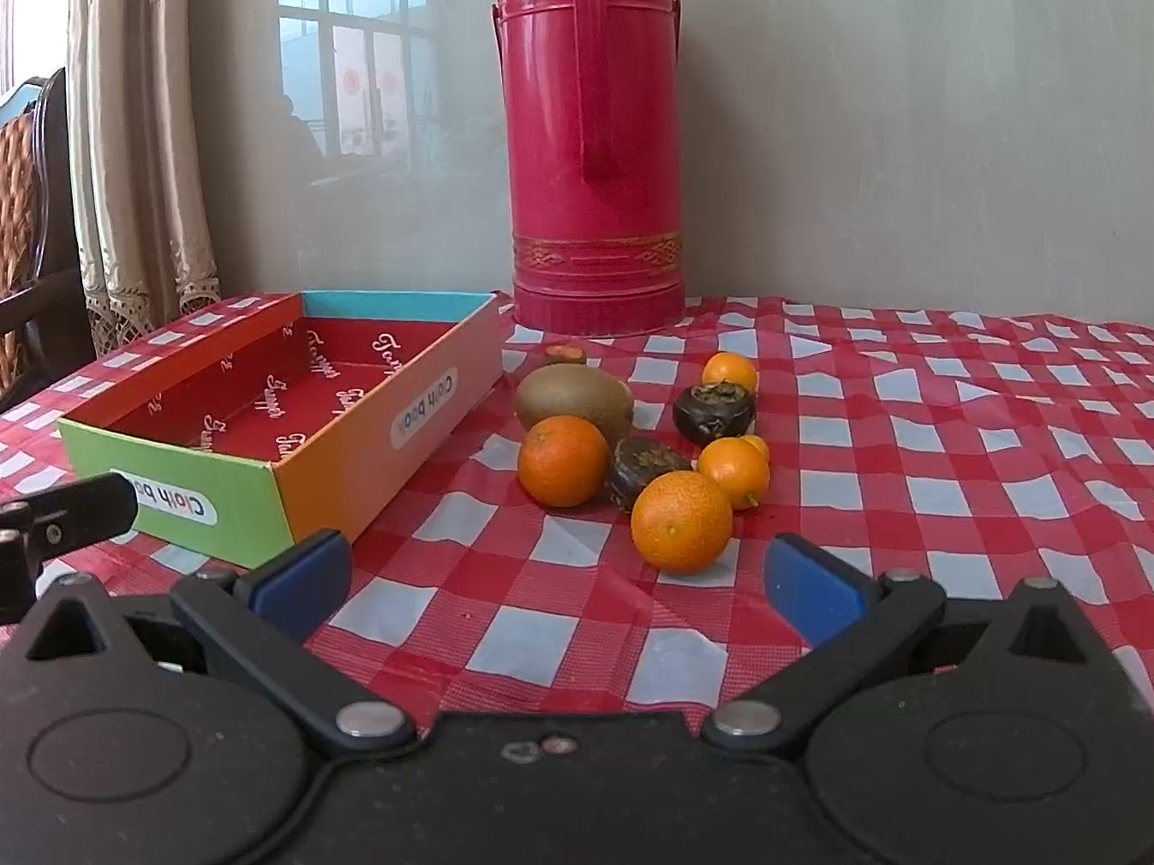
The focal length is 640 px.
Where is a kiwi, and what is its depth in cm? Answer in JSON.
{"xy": [575, 401], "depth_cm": 30.6}
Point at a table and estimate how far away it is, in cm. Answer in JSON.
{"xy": [1006, 456], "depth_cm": 29.0}
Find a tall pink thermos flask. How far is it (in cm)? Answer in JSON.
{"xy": [596, 148], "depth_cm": 43.6}
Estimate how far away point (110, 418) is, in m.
0.290
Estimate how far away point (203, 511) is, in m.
0.235
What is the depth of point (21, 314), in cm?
63.3
